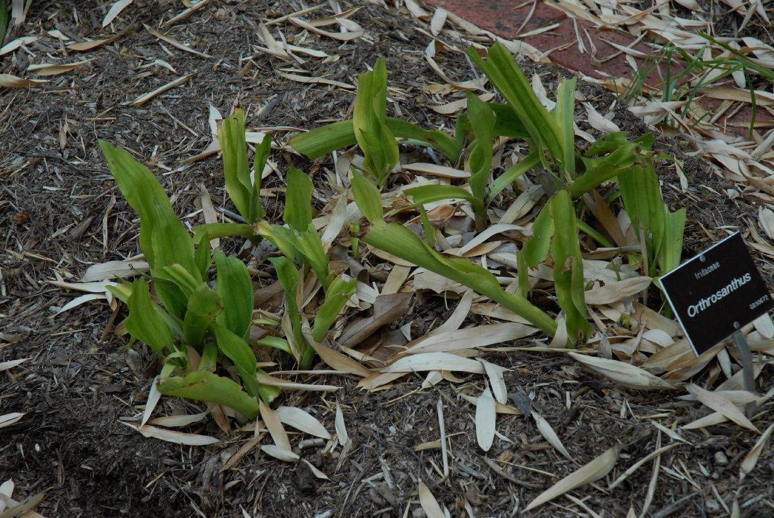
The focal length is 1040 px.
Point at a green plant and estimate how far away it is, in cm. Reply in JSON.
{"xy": [482, 189], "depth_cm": 118.0}
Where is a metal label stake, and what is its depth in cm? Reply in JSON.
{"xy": [746, 369], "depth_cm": 98.4}
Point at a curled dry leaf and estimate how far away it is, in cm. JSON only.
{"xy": [623, 373], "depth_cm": 102.9}
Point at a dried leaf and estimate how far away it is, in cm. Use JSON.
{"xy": [580, 477], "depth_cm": 96.4}
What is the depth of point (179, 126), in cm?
136.3
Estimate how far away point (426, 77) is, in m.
1.418
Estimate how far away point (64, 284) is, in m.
1.201
